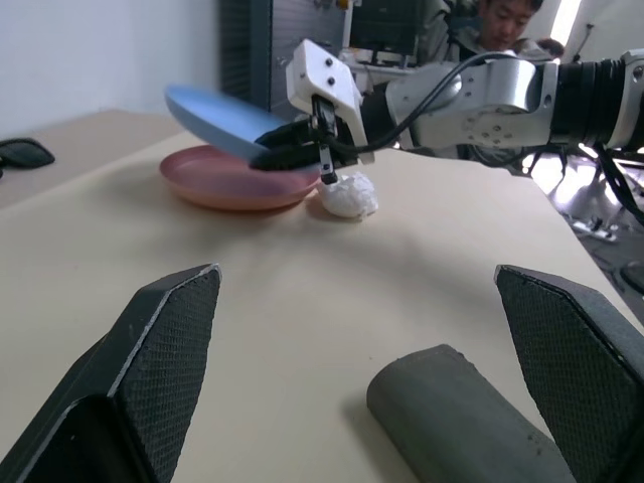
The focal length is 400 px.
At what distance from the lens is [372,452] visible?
20.4cm

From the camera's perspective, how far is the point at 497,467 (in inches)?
6.62

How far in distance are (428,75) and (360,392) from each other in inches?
10.08

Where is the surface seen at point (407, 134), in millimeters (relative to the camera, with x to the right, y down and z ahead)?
(73, -95, 341)

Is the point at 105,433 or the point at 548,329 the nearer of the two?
the point at 105,433

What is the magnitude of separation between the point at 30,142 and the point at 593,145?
62.8cm

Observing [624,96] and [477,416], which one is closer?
[477,416]

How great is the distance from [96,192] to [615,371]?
50.2cm

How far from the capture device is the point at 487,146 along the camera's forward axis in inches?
13.06

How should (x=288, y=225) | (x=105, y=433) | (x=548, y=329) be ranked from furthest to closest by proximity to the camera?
(x=288, y=225), (x=548, y=329), (x=105, y=433)

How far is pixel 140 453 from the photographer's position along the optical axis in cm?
6.1

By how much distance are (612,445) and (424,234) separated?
37.2 cm

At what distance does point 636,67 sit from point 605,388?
0.999 feet

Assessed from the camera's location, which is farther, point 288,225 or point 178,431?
point 288,225

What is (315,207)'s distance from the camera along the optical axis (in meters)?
0.46

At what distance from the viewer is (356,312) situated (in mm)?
302

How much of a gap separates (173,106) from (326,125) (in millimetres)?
151

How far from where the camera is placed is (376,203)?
1.471ft

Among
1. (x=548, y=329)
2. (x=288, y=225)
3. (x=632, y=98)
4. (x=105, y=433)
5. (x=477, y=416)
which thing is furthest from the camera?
(x=288, y=225)

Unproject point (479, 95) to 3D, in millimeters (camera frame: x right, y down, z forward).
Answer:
(122, -116, 305)

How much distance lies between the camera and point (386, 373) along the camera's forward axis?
0.21 metres

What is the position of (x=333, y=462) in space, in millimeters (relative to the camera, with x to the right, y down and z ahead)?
(6, 110, 198)

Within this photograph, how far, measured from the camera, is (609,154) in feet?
0.99
